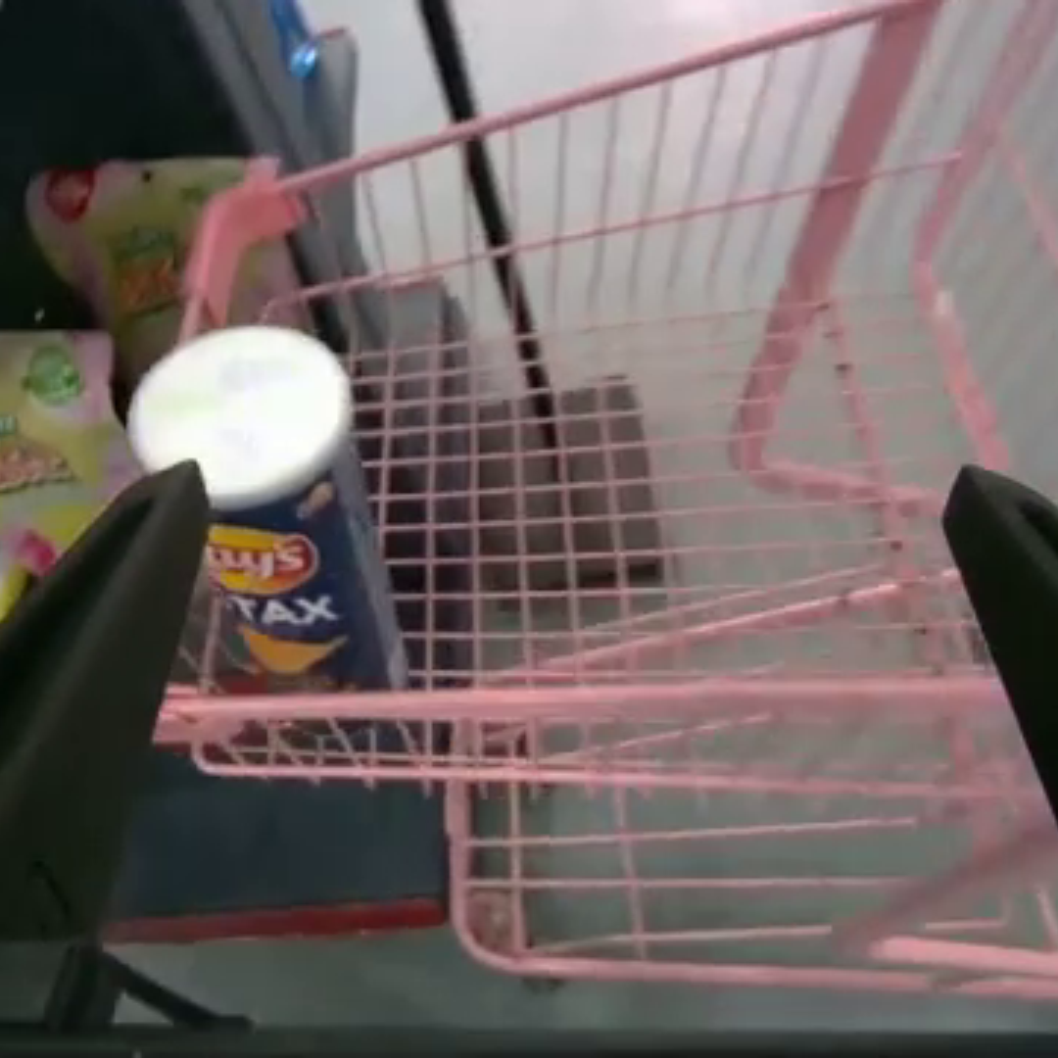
Prompt: Range to the white lid? Tell me briefly.
Response: Roughly 12.2 inches.

Prompt: Does the white lid measure wider than 2 inches across? Return a boolean.
Response: true

